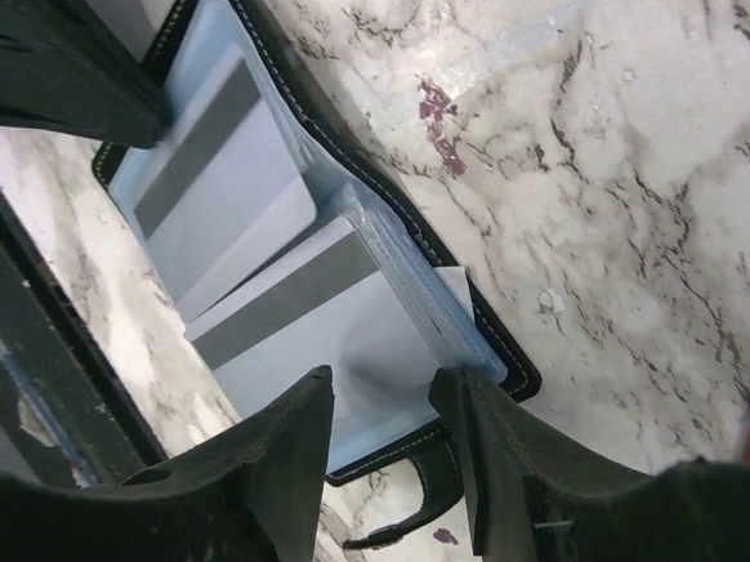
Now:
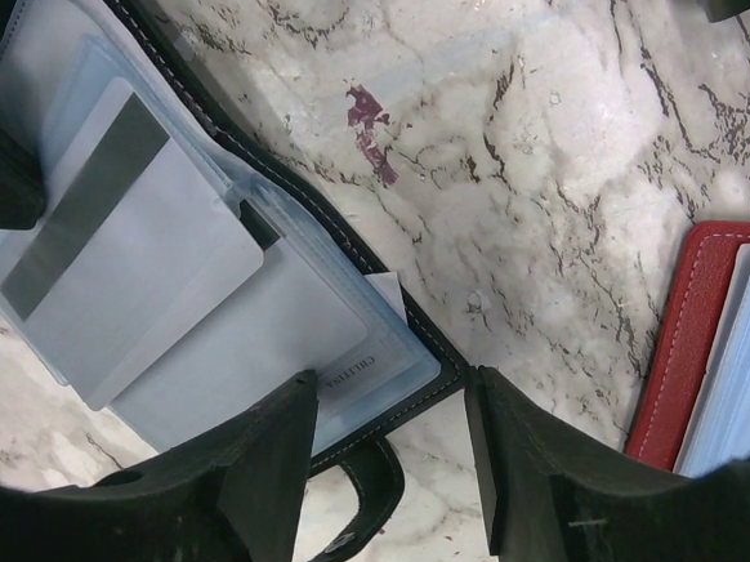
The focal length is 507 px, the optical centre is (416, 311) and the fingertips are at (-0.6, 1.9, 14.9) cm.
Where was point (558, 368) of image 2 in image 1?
[644, 386]
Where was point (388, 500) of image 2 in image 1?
[445, 501]
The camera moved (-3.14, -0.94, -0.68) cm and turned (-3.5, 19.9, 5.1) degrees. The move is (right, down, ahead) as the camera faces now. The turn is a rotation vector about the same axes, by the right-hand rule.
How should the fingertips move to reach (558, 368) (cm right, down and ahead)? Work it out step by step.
Same point in image 1: (644, 386)
Lens distortion: small
Corrected for the turn = (644, 386) rotated by (3.5, -19.9, -5.1) degrees = (457, 338)
Disparity in x = 457 − 558 = -101 px
Pixels from centre = 457 − 416 = 41 px
Depth = (focal length × move right − pixels from centre × move ahead) / disparity = (507 × (-3.14) − 41 × (-0.68)) / (-101) = (-1591.98 − (-27.88)) / (-101) = -1564.1 / (-101) = 15.5 cm
Right of the camera = (x − centre x) × depth / focal length = (558 − 416) × 15.5 / 507 = 4.3 cm
Down from the camera = (y − centre y) × depth / focal length = (368 − 311) × 15.5 / 507 = 1.7 cm
From the fingertips = (right, down, depth) − fingertips = (4.3, 1.7, 15.5) − (-0.6, 1.9, 14.9) = (4.9, -0.2, 0.6) cm
Between the fingers? maybe
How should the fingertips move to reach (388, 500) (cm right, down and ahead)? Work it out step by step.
Same point in image 1: (445, 501)
Lens distortion: small
Corrected for the turn = (445, 501) rotated by (3.5, -19.9, -5.1) degrees = (282, 477)
Disparity in x = 282 − 388 = -106 px
Pixels from centre = 282 − 416 = -134 px
Depth = (focal length × move right − pixels from centre × move ahead) / disparity = (507 × (-3.14) − (-134) × (-0.68)) / (-106) = (-1591.98 − 91.12) / (-106) = -1683.1 / (-106) = 15.9 cm
Right of the camera = (x − centre x) × depth / focal length = (388 − 416) × 15.9 / 507 = -0.9 cm
Down from the camera = (y − centre y) × depth / focal length = (500 − 311) × 15.9 / 507 = 5.9 cm
From the fingertips = (right, down, depth) − fingertips = (-0.9, 5.9, 15.9) − (-0.6, 1.9, 14.9) = (-0.3, 4.0, 1.0) cm
Between the fingers? no
